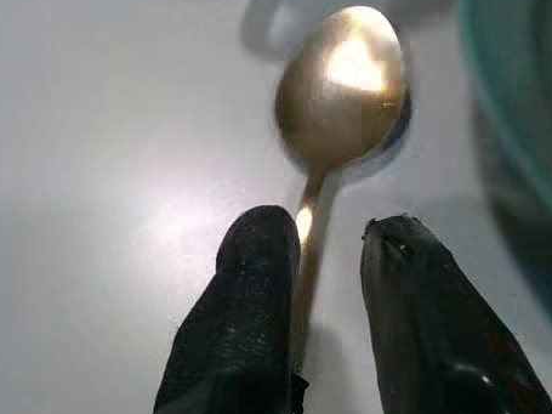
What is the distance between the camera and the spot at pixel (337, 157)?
13.5 cm
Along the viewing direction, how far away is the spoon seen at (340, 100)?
14.2 cm
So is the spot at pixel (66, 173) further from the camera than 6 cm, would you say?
yes
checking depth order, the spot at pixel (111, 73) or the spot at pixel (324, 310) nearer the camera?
the spot at pixel (324, 310)
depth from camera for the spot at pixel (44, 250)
13.8 cm
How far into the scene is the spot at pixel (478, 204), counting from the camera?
12.6 cm
